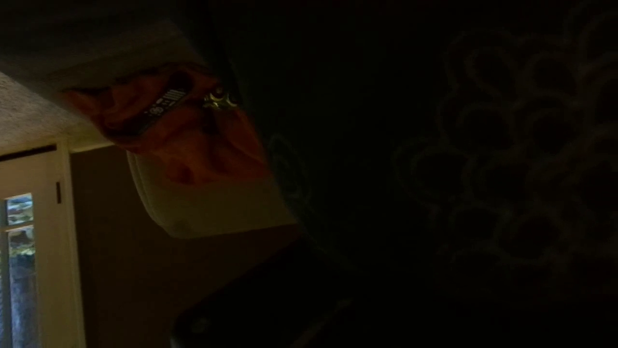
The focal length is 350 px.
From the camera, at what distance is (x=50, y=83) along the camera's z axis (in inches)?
25.12

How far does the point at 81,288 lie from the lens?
1.521 meters

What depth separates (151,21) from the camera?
23.20 inches

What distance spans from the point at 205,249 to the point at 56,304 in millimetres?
701

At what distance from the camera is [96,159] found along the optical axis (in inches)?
65.41

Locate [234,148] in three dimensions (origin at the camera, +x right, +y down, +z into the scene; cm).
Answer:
(-18.3, -6.5, 84.7)

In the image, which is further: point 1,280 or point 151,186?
point 1,280

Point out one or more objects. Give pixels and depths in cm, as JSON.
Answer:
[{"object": "dark strip", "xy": [164, 104], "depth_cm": 73.8}]

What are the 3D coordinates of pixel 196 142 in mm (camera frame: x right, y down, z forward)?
(-260, -76, 801)

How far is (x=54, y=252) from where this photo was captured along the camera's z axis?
1575mm

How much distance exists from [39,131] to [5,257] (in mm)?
593

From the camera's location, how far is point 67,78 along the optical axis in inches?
25.01

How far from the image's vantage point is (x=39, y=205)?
64.20 inches

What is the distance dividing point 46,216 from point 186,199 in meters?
1.078

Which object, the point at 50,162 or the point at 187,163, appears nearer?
the point at 187,163

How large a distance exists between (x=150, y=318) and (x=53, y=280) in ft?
1.614

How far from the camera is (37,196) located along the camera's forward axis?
163.9 centimetres

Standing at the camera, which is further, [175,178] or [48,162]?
[48,162]
